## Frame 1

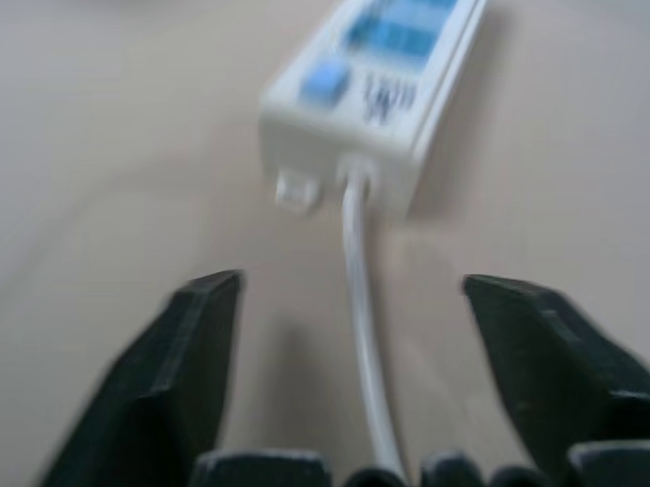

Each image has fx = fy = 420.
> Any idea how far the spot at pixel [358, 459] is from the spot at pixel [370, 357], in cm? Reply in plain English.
Just about 2.9 cm.
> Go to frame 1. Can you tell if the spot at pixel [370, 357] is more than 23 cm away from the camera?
no
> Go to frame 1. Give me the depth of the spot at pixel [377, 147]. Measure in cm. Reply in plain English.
The depth is 14.3 cm.
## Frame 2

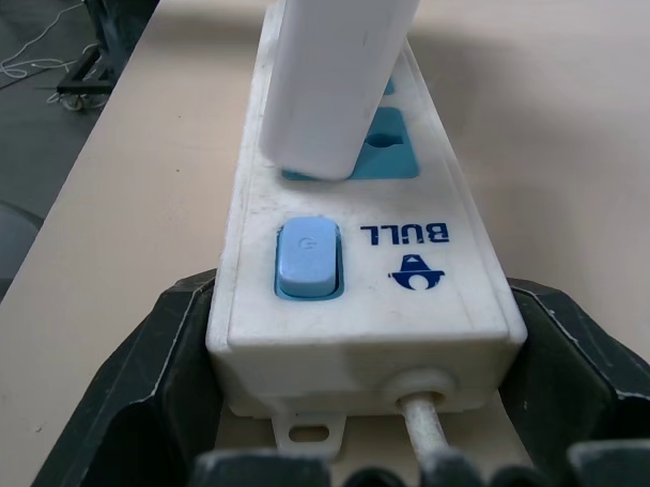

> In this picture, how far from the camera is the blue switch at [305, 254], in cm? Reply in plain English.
7.8 cm or so.
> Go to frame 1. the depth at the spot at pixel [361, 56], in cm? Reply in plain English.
Close to 16.6 cm.
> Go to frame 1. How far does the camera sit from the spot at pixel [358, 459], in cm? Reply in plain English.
Depth: 11.2 cm.
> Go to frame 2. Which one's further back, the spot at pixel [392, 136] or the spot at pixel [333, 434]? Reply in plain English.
I think the spot at pixel [392, 136].
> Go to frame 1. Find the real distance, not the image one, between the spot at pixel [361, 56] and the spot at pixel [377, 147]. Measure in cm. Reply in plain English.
Straight line: 4.8 cm.
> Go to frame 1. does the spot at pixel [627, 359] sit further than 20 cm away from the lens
no
